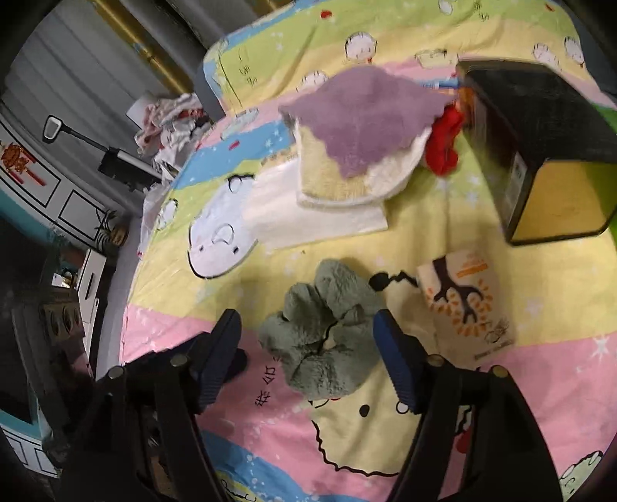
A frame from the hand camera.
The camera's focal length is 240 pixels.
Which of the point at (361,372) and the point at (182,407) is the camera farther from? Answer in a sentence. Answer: From the camera's viewpoint, the farther of the point at (361,372) and the point at (182,407) is the point at (361,372).
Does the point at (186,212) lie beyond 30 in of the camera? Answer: no
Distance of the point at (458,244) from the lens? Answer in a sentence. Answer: From the viewpoint of this photo, the point at (458,244) is 6.1 in away.
